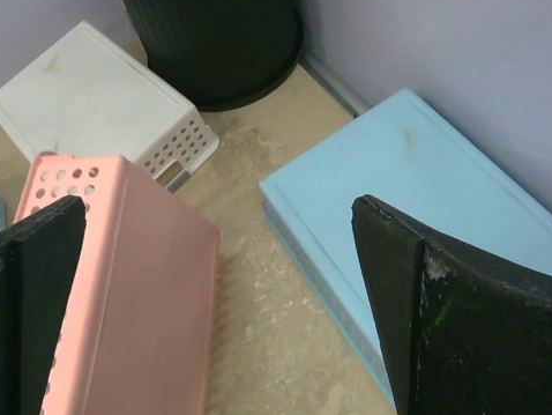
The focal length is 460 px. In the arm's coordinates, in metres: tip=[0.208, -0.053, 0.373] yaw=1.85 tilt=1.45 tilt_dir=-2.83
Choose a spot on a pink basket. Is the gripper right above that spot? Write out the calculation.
Pink basket: pixel (129, 365)
Where the gripper would land: (315, 359)
Offset right in the picture ≈ -0.123 m
Offset up in the picture ≈ -0.021 m
Picture right, in the arm's axes = (cos(yaw), sin(yaw)) = (cos(1.85), sin(1.85)) = (-0.276, 0.961)
Picture up, in the arm's axes = (-sin(yaw), cos(yaw)) = (-0.961, -0.276)
Move = offset right · picture right + offset up · picture up = -0.123 · (-0.276, 0.961) + (-0.021) · (-0.961, -0.276) = (0.054, -0.112) m
New position = tip + move = (0.208, -0.053) + (0.054, -0.112) = (0.262, -0.165) m
Length of the move = √(0.054² + (-0.112)²) = 0.124 m
Lined up (within 0.02 m)? 0.124 ≥ 0.02, so no
